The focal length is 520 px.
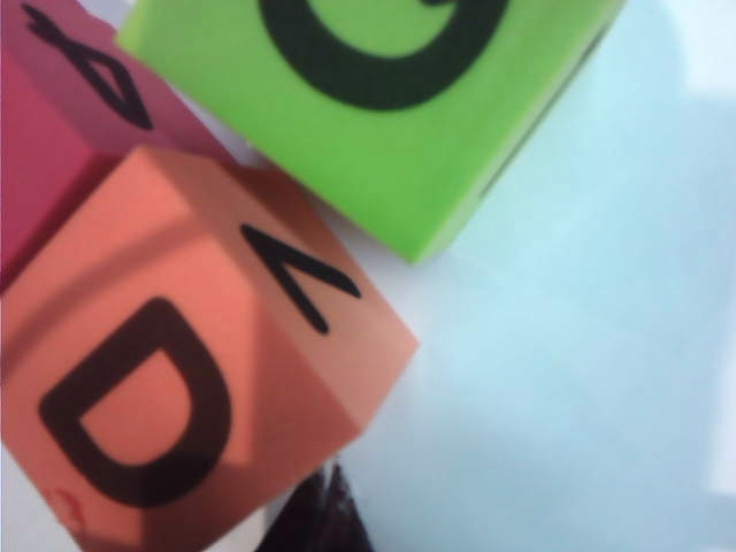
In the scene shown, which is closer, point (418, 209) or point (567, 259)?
point (418, 209)

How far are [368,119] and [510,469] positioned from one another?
0.088m

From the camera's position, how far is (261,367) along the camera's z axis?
0.071 meters

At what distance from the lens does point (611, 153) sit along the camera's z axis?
106mm

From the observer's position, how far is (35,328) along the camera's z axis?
0.079 meters

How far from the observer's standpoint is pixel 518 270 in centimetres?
11.2

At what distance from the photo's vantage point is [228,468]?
7.4 centimetres

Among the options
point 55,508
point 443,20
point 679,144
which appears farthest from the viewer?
point 679,144

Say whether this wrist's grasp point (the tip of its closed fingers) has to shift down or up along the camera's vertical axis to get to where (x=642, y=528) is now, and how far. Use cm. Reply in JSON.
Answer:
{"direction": "down", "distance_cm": 1.8}

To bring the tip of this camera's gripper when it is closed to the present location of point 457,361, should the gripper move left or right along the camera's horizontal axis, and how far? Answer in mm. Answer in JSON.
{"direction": "right", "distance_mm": 28}

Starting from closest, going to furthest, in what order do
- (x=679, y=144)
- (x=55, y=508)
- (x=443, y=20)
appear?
(x=443, y=20) → (x=55, y=508) → (x=679, y=144)

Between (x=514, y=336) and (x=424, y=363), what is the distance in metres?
0.021

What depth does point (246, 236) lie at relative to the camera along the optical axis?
79 millimetres

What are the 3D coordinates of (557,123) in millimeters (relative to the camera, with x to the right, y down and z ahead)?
(37, -31, 107)

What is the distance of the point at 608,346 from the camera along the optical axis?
0.362 feet

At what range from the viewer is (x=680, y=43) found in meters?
0.101

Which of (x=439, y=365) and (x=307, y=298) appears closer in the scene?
(x=307, y=298)

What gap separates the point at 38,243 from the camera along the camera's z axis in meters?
0.081

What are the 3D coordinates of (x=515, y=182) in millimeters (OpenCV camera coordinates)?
(30, -19, 110)

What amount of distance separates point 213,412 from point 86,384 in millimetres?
21

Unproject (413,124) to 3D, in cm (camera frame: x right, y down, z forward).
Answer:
(0.5, -1.8, 6.4)

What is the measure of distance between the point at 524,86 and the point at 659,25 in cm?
6.1

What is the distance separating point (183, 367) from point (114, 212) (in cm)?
2.4

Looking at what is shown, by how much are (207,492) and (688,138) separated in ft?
0.349

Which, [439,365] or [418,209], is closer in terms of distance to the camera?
[418,209]

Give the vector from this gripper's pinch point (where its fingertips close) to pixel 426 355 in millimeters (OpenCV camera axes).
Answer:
(21, -19, 23)

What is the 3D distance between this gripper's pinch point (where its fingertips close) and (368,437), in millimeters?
30
